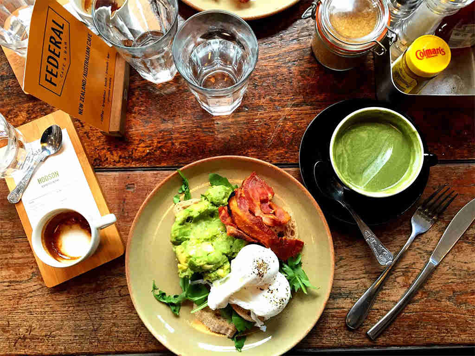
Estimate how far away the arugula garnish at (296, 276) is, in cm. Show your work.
Edge pixels: (290, 258), (306, 293)
Real span ≈ 4.3 cm
Span in the image = √((306 − 290)² + (293 − 258)²) = 38 px
Focal length ≈ 330 px
Distance from the camera = focal length × real span ÷ span in the image = 330 × 4.3 ÷ 38 = 37.3 cm
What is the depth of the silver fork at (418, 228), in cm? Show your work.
Edge pixels: (448, 186), (346, 324)
Real span ≈ 20.2 cm
Span in the image = √((448 − 346)² + (324 − 186)²) = 172 px
Distance from the camera = focal length × real span ÷ span in the image = 330 × 20.2 ÷ 172 = 38.8 cm
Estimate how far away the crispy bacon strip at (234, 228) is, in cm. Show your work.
Edge pixels: (219, 207), (250, 242)
Real span ≈ 4.9 cm
Span in the image = √((250 − 219)² + (242 − 207)²) = 47 px
Distance from the camera = focal length × real span ÷ span in the image = 330 × 4.9 ÷ 47 = 34.4 cm
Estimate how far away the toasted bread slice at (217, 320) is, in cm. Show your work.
Edge pixels: (198, 310), (232, 337)
Real span ≈ 4.8 cm
Span in the image = √((232 − 198)² + (337 − 310)²) = 43 px
Distance from the camera = focal length × real span ÷ span in the image = 330 × 4.8 ÷ 43 = 36.8 cm
